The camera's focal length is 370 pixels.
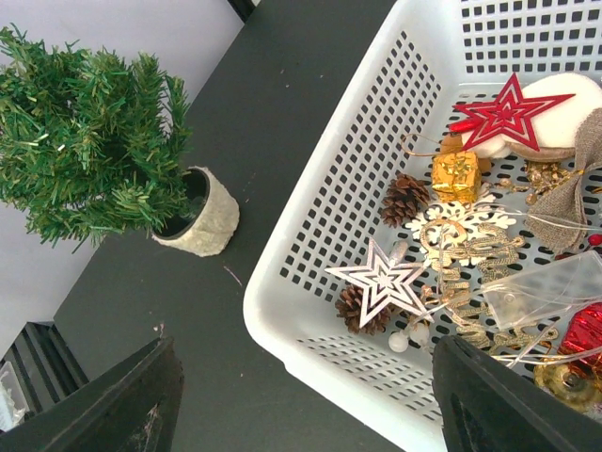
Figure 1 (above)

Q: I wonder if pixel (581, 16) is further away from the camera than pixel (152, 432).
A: yes
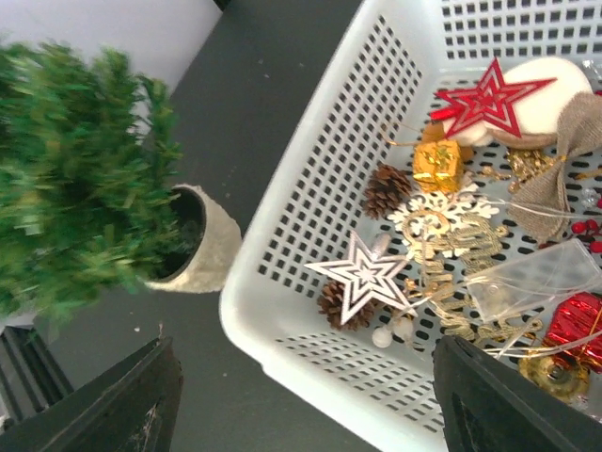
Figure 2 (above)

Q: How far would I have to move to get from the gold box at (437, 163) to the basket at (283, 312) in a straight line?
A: 6.6 in
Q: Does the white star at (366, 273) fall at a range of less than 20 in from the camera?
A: yes
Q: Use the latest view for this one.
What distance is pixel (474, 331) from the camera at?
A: 10.3 in
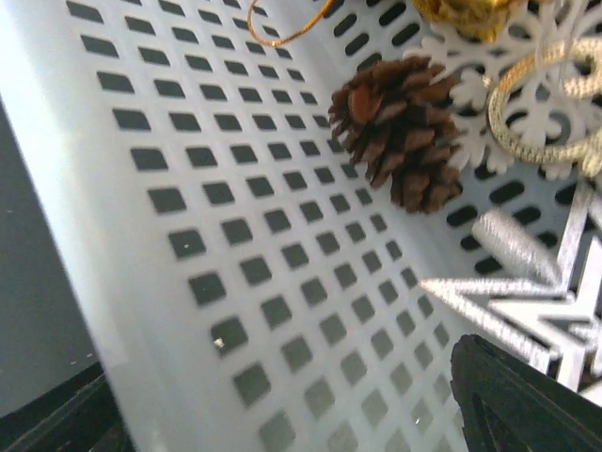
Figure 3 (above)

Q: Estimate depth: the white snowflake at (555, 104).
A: 4.5 in
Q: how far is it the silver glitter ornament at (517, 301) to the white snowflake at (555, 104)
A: 2.6 in
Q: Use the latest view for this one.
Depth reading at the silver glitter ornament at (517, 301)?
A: 5.0 in
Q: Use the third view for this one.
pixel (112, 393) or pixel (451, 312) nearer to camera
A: pixel (112, 393)
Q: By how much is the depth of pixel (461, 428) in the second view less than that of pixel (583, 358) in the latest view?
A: 1.4 in
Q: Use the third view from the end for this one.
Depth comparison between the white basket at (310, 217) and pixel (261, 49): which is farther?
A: pixel (261, 49)
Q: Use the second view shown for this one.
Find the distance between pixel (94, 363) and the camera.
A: 18.6 in
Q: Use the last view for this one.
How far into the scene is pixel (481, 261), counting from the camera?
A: 5.2 in
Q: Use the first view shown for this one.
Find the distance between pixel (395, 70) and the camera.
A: 13.0 in
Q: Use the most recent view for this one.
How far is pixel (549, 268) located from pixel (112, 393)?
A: 5.1 in
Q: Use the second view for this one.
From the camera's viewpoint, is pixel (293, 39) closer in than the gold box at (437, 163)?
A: no
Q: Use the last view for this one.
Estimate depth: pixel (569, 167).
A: 4.5 in
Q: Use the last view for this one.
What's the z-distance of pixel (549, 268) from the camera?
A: 4.7 in
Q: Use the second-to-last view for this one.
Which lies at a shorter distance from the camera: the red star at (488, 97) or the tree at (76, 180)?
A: the tree
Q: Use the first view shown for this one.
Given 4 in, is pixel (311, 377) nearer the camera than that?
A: no
